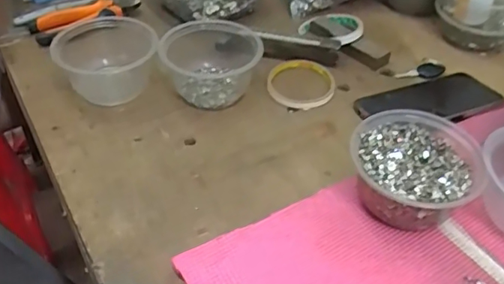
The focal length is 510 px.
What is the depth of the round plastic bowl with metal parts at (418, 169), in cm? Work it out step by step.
Edge pixels: (356, 169), (485, 169)
Actual span ≈ 12.0 cm
Span in the image = 485 - 356 = 129 px
Distance from the camera = focal length · actual span / span in the image = 510 · 12.0 / 129 = 47.4 cm
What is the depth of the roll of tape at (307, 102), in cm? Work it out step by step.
Edge pixels: (266, 84), (336, 84)
Actual span ≈ 8.6 cm
Span in the image = 336 - 266 = 70 px
Distance from the camera = focal length · actual span / span in the image = 510 · 8.6 / 70 = 62.7 cm
